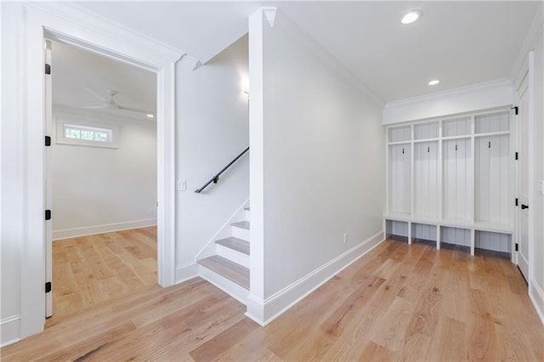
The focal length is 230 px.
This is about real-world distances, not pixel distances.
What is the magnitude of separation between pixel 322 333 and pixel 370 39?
262 centimetres

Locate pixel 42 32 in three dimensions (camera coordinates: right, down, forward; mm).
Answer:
(-1684, -1086, 1663)

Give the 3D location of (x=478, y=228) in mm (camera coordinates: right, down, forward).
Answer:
(2966, 676, 3254)

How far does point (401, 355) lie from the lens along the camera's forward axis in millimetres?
1452

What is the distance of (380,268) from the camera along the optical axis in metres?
2.85

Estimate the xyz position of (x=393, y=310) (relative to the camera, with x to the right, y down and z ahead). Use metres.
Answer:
(1.04, 1.11, 1.95)

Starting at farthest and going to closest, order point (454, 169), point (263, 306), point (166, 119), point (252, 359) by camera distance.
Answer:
1. point (454, 169)
2. point (166, 119)
3. point (263, 306)
4. point (252, 359)

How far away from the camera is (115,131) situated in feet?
16.1

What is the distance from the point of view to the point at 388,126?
13.5 feet

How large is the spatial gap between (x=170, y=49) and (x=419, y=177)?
4.25 metres

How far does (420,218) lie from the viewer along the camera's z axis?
147 inches

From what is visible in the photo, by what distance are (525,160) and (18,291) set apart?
15.4 ft

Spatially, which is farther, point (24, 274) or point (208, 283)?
point (208, 283)

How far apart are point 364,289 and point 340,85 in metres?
2.32

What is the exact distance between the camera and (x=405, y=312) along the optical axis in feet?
6.29

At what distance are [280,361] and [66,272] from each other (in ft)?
9.31

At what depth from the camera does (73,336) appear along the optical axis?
1.62m

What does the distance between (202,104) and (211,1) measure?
1.13 meters

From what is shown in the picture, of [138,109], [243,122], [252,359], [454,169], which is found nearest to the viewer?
[252,359]

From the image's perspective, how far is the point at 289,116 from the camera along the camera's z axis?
6.68 feet

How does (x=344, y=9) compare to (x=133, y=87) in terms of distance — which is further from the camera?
(x=133, y=87)

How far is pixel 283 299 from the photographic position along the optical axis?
1.95 metres
